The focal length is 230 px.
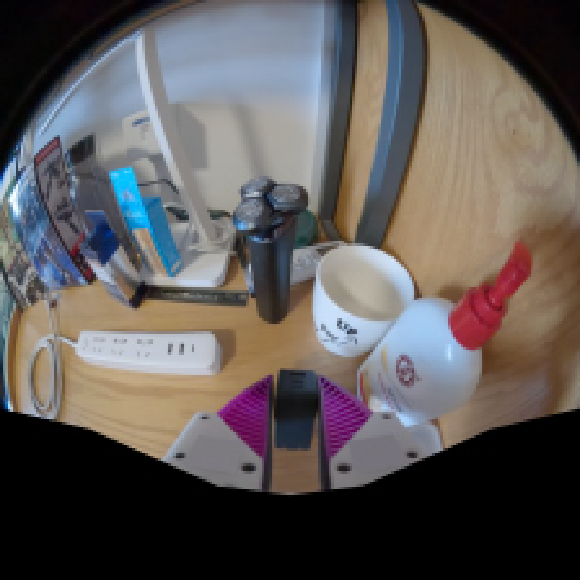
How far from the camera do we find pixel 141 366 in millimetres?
202

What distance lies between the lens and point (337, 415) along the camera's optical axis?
0.323 feet

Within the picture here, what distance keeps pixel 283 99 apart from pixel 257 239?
0.937ft

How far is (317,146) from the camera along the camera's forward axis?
33.9 cm

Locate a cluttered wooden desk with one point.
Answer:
[493,195]

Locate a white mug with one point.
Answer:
(358, 306)

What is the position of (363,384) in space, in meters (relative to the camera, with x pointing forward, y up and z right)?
(0.195, -0.091, 0.070)

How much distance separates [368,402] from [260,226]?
0.179 m

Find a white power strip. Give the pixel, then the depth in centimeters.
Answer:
(148, 350), 20.8 centimeters

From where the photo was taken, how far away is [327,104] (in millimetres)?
264

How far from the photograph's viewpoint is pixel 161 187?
1.134 ft

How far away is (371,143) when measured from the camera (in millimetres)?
233

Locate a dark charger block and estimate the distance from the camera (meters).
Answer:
(299,405), 0.126 meters

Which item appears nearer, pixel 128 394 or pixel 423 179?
pixel 423 179

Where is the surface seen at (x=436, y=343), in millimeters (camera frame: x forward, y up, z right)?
(102, -29, 79)

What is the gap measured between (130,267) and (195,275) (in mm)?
96

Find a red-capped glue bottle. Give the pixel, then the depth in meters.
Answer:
[446,350], 0.095 meters

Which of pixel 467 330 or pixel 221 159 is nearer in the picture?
pixel 467 330

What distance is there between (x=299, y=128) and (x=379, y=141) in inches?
8.47

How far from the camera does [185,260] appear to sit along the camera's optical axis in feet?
0.975

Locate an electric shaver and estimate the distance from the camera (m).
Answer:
[267,247], 0.176 m

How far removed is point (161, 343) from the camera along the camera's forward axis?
0.707 ft

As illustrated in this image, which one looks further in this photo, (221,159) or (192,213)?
(221,159)
